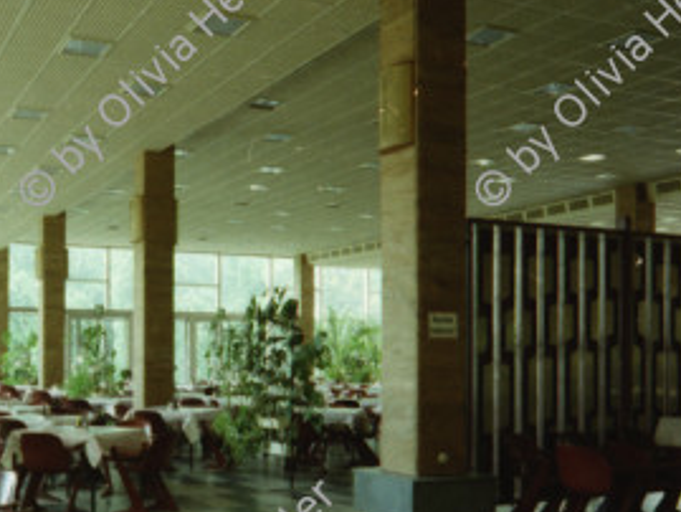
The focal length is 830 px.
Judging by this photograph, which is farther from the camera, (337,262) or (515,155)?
(337,262)

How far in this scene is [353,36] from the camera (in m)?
8.55

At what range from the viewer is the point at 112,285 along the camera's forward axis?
72.9ft

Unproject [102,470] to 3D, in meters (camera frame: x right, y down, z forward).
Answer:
(-2.40, 2.17, 7.98)

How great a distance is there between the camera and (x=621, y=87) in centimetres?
1070

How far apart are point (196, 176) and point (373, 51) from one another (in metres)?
6.16

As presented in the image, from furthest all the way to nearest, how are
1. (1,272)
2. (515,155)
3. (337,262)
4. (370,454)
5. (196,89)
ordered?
(337,262)
(1,272)
(515,155)
(370,454)
(196,89)

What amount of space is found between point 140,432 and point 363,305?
18.9 metres

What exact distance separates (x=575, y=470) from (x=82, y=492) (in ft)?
15.8

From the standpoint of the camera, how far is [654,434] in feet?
28.3

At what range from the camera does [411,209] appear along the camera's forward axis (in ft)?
22.5

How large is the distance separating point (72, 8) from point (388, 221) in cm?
324

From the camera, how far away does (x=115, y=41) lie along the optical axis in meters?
7.84

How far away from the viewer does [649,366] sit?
8.90 metres

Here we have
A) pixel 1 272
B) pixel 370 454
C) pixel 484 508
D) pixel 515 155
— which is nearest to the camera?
pixel 484 508

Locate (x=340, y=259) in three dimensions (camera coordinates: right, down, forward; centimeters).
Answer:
(-8, 14, 2438)

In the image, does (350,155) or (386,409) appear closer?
(386,409)

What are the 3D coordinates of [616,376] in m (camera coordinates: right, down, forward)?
(2.63, 1.21, 8.65)

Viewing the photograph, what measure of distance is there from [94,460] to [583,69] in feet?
22.3

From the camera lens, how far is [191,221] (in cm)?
1877

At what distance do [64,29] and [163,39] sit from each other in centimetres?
92

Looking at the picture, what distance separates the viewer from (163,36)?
779cm

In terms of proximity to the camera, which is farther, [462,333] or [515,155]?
[515,155]
